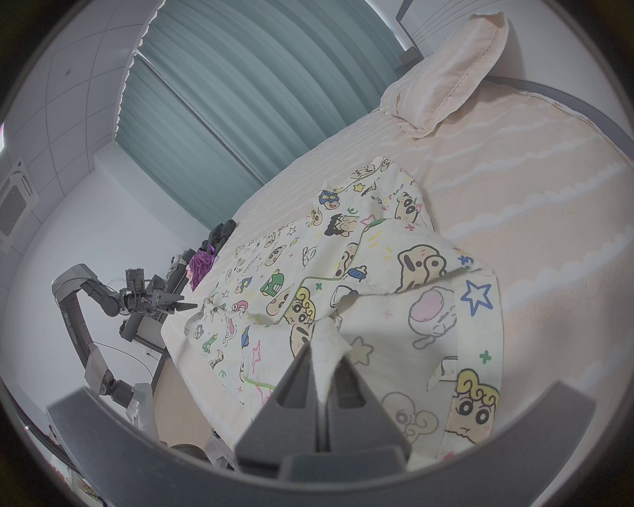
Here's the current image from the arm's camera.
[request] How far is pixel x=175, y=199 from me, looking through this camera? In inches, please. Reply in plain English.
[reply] In this image, the depth of pixel x=175, y=199 is roughly 84.5 inches.
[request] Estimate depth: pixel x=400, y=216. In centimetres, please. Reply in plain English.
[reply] Seen from the camera, pixel x=400, y=216 lies at a depth of 17.2 centimetres.
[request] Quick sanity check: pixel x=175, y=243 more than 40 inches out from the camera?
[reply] Yes
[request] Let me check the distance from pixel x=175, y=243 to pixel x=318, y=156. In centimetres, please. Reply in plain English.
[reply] From pixel x=175, y=243 to pixel x=318, y=156 it is 268.4 centimetres.
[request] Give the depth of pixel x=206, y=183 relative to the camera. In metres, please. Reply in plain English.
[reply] The camera is separated from pixel x=206, y=183 by 1.855 metres.
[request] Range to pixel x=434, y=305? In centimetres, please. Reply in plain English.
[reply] Relative to the camera, pixel x=434, y=305 sits at a depth of 11.0 centimetres.
